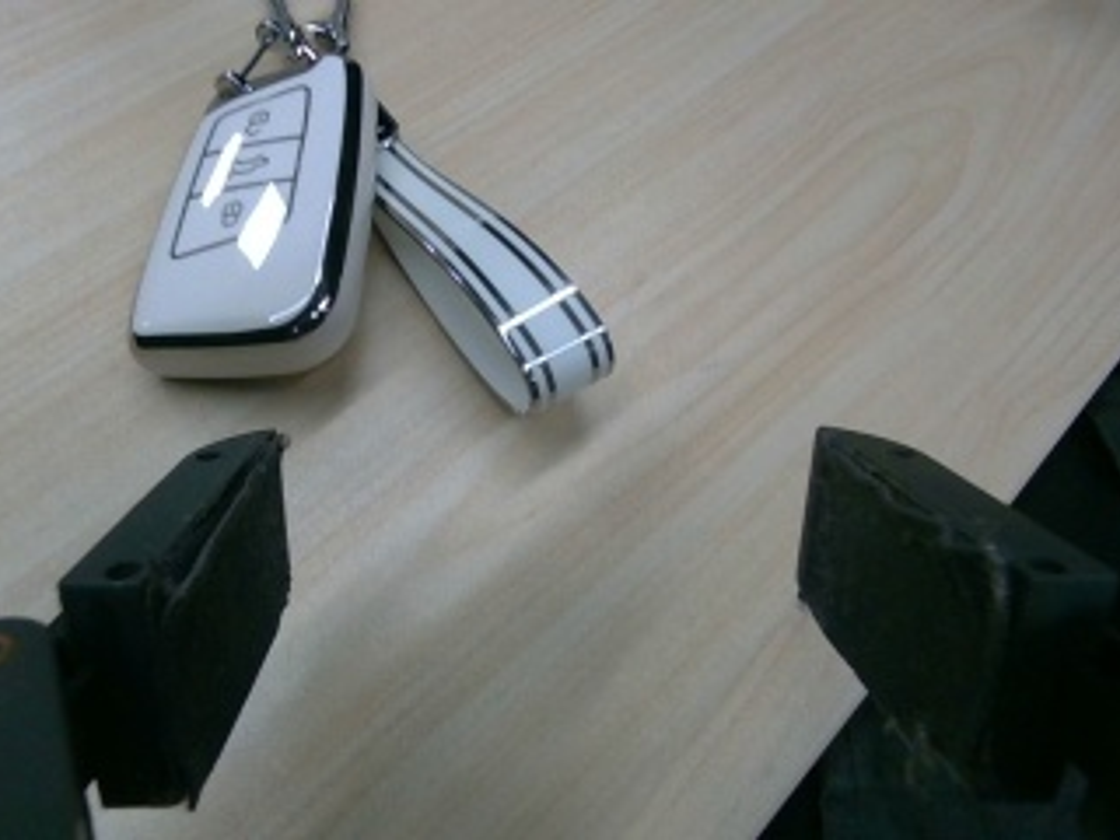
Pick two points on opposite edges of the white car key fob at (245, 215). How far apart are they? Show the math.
True size ≈ 3.8 cm
Opposite edges: (170, 204), (367, 234)
Apparent size = √((367 − 170)² + (234 − 204)²) = 199 px
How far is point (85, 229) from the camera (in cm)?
15.3
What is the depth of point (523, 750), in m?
0.117
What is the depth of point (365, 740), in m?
0.116
